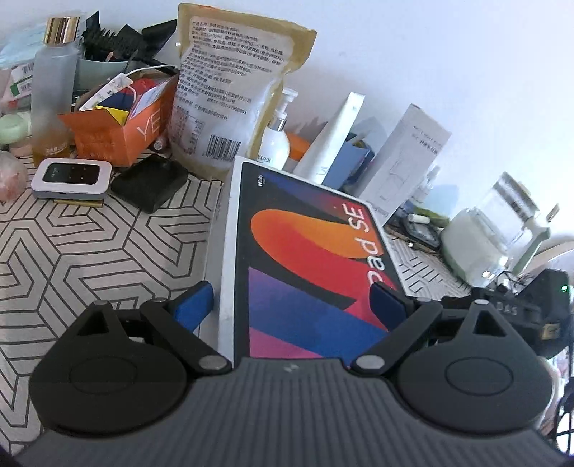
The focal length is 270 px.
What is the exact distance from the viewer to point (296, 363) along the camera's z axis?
60 millimetres

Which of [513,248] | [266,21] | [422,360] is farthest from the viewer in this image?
[513,248]

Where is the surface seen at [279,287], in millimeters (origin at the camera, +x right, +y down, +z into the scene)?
(-7, 40, 163)

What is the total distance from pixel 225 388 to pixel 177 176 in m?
0.29

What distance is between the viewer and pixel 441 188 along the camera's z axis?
0.57 m

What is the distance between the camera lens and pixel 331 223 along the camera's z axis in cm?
24.5

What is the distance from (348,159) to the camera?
0.44 metres

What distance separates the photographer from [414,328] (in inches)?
2.90

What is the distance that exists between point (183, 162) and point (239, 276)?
23.1cm

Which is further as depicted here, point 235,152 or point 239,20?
point 235,152

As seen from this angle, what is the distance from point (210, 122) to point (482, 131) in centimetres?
57.9

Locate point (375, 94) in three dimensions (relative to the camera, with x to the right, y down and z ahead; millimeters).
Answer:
(156, -234, 435)

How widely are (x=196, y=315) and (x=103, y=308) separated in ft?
0.15

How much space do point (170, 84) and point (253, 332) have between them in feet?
1.05

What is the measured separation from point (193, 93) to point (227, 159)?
0.314 feet

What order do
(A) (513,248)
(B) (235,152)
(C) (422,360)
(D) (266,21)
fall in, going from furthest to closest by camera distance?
(A) (513,248), (B) (235,152), (D) (266,21), (C) (422,360)

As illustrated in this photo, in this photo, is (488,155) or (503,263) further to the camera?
(488,155)

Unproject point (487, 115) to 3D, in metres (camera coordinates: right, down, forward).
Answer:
(0.451, -0.244, 0.451)

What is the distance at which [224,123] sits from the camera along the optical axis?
0.29m

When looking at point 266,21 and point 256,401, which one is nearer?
point 256,401

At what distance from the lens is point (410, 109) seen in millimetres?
382

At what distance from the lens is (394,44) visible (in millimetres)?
373

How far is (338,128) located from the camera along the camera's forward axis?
13.34 inches
